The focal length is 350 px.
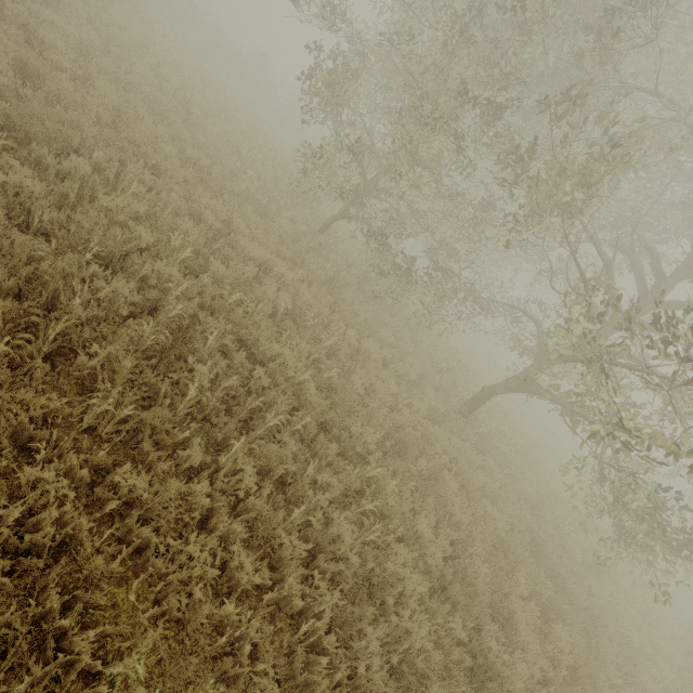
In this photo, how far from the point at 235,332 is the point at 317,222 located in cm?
830

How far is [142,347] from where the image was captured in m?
4.01

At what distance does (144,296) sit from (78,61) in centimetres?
789

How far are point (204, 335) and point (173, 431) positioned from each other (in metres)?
1.38

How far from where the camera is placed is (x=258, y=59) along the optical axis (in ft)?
101

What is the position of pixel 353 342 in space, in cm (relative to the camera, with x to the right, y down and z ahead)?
(18, -10, 898)

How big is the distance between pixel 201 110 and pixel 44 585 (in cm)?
1462

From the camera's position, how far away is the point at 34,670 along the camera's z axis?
7.18 feet

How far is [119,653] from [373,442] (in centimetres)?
424

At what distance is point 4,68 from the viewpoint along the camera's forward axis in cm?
610

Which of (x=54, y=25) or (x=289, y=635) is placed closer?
(x=289, y=635)

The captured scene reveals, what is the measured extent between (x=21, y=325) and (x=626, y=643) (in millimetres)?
14167

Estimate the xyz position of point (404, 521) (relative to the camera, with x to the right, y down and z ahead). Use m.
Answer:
(1.01, 3.04, 6.02)

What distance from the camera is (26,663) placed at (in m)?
2.43

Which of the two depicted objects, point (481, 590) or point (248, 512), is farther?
point (481, 590)

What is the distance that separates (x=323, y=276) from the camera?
1039 centimetres

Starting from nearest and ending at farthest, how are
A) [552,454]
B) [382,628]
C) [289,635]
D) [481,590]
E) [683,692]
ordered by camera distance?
[289,635], [382,628], [481,590], [683,692], [552,454]

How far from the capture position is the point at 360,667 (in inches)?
140

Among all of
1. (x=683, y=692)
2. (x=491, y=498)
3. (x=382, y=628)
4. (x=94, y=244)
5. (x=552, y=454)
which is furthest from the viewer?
(x=552, y=454)

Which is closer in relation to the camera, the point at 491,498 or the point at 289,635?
the point at 289,635

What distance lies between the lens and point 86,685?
2.55 metres

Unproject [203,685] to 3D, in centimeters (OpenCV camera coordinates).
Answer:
(-121, 287, 293)

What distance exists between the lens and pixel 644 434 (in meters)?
5.09
